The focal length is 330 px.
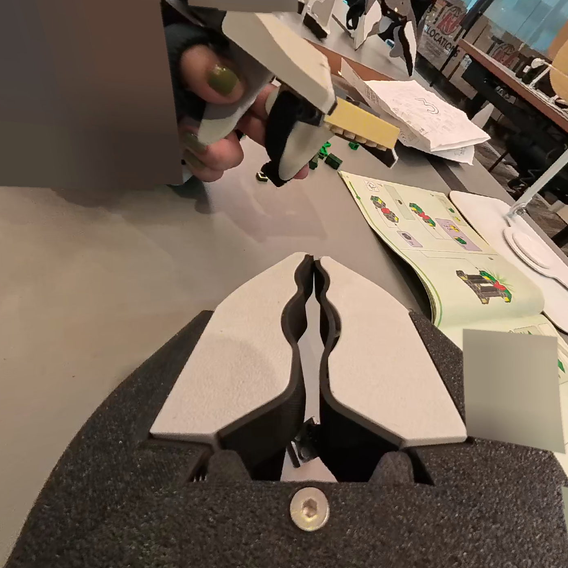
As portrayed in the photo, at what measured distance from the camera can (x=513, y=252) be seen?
1.266 ft

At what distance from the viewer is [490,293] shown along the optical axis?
0.277m

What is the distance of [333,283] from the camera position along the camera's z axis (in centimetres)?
10.6

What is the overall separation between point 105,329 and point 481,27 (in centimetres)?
552.1

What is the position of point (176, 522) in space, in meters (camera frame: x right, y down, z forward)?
(-0.015, 0.035, 0.050)

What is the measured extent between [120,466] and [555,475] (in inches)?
3.04

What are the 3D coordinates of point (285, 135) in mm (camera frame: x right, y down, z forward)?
(2, -90, 198)

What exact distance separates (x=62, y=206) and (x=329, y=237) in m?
0.174

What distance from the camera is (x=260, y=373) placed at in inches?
3.03

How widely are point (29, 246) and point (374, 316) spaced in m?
0.169

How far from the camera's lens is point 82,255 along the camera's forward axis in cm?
17.6

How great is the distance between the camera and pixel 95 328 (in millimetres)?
156

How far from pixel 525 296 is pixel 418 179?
201 millimetres

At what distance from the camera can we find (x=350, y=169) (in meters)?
0.357

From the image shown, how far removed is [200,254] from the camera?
8.08 inches

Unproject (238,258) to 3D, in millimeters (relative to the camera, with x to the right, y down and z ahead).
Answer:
(-28, -16, 215)

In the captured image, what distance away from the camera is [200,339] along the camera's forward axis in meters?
0.088
